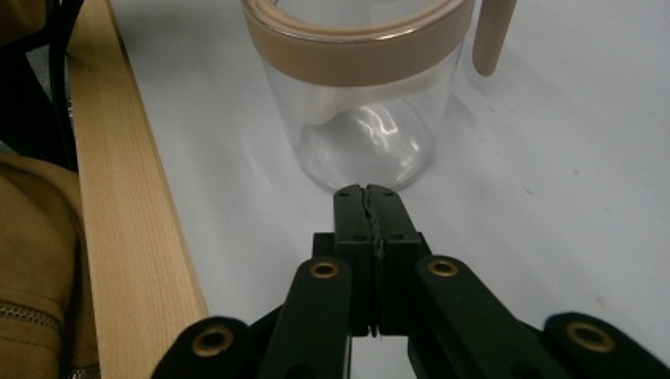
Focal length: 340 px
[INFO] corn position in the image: No corn in this image
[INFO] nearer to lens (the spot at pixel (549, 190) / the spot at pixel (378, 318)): spot at pixel (378, 318)
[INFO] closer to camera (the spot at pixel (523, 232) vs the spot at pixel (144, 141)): spot at pixel (523, 232)
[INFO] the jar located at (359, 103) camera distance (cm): 11.4
